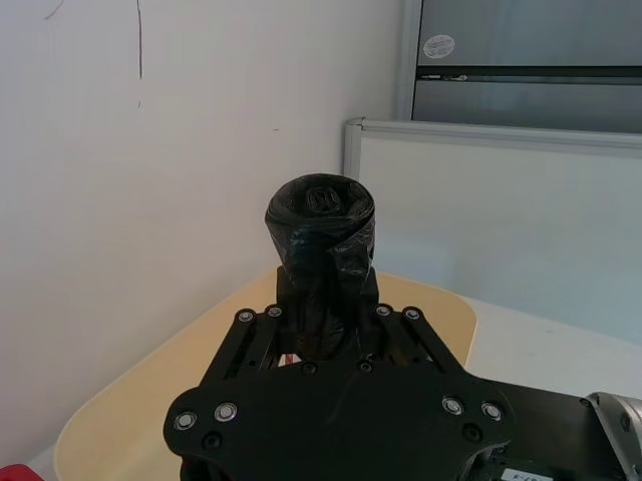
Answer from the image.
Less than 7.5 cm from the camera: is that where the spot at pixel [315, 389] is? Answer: no
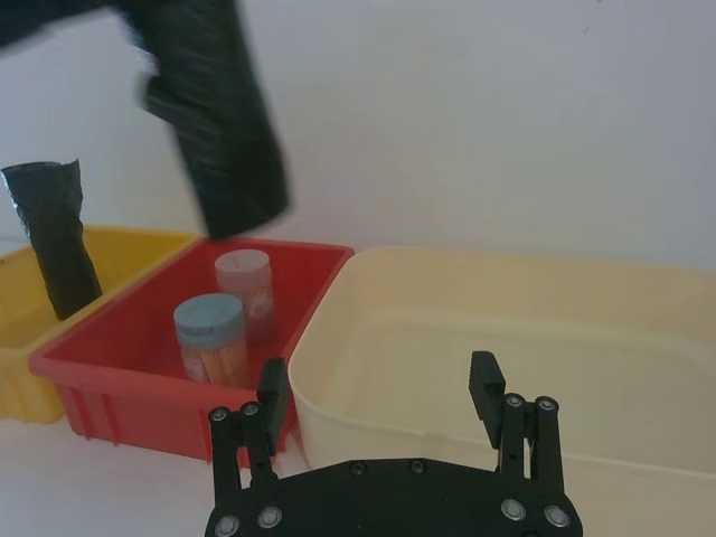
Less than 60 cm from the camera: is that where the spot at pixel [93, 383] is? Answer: yes
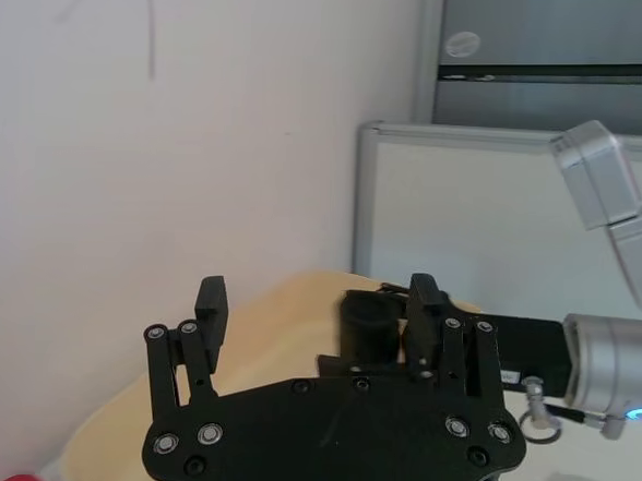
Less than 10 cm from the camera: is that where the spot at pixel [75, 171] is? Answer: no
